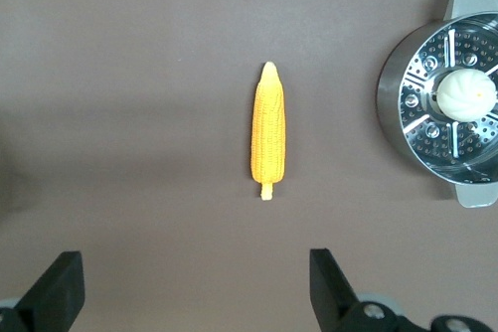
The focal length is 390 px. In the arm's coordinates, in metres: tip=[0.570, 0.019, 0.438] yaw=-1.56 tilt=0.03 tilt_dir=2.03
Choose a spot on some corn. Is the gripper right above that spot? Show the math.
Corn: pixel (267, 123)
Where the gripper would land: (222, 117)
Offset right in the picture ≈ 0.067 m
Offset up in the picture ≈ -0.005 m
Picture right, in the arm's axes = (cos(yaw), sin(yaw)) = (cos(-1.56), sin(-1.56)) = (0.011, -1.000)
Picture up, in the arm's axes = (-sin(yaw), cos(yaw)) = (1.000, 0.011)
Move = offset right × picture right + offset up × picture up = 0.067 × (0.011, -1.000) + (-0.005) × (1.000, 0.011) = (-0.004, -0.067) m
New position = tip + move = (0.570, 0.019) + (-0.004, -0.067) = (0.566, -0.048) m
Distance to move = √((-0.004)² + (-0.067)²) = 0.067 m
Lined up (within 0.02 m)? 0.067 ≥ 0.02, so no
